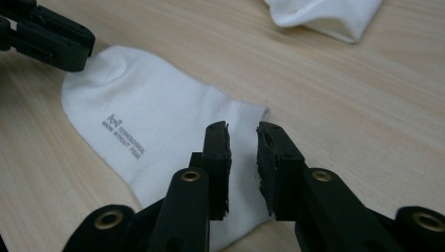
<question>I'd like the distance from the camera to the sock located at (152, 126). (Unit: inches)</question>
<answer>5.9 in</answer>
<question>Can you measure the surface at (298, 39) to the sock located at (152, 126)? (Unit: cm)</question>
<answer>12.5 cm</answer>
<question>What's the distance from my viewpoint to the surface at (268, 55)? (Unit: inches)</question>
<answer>6.6 in</answer>
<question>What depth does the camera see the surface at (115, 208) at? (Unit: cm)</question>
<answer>6.1 cm</answer>
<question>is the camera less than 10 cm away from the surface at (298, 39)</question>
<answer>No</answer>
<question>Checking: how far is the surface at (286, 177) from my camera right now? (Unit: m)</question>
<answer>0.072 m</answer>
